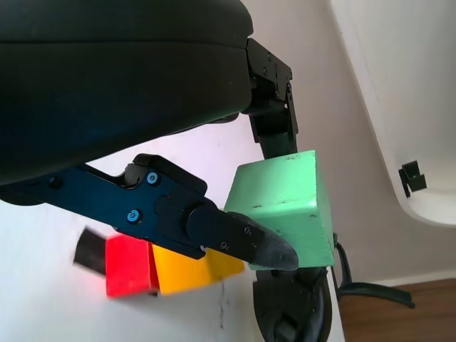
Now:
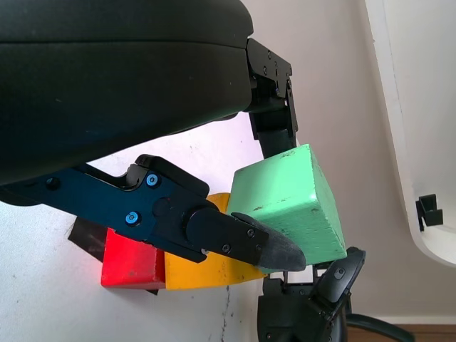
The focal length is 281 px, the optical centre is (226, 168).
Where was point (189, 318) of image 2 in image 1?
[188, 311]
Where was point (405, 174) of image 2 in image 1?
[384, 147]
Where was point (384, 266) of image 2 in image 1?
[378, 234]
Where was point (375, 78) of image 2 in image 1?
[343, 60]
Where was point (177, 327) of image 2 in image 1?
[178, 321]
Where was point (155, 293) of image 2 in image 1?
[156, 296]
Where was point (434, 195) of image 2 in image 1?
[415, 162]
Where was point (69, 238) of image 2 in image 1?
[74, 259]
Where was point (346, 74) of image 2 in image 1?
[316, 60]
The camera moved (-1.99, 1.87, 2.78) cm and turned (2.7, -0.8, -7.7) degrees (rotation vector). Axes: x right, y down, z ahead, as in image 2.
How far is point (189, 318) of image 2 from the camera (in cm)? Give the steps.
Match in image 1: (188, 311)
Lens distortion: small
Without the rotation = (188, 311) rotated by (-2.7, 0.8, 7.7) degrees = (171, 321)
Shift in x = 171 − 189 = -18 px
Pixels from centre = 171 − 226 = -55 px
Depth = (focal length × move right − pixels from centre × move ahead) / shift = (281 × (-1.99) − (-55) × 2.78) / (-18) = (-559.19 − (-152.9)) / (-18) = -406.29 / (-18) = 22.6 cm
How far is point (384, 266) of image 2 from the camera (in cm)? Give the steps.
Match in image 1: (378, 234)
Lens distortion: small
Without the rotation = (378, 234) rotated by (-2.7, 0.8, 7.7) degrees = (374, 269)
Shift in x = 374 − 384 = -10 px
Pixels from centre = 374 − 226 = 148 px
Depth = (focal length × move right − pixels from centre × move ahead) / shift = (281 × (-1.99) − 148 × 2.78) / (-10) = (-559.19 − 411.44) / (-10) = -970.63 / (-10) = 97.1 cm
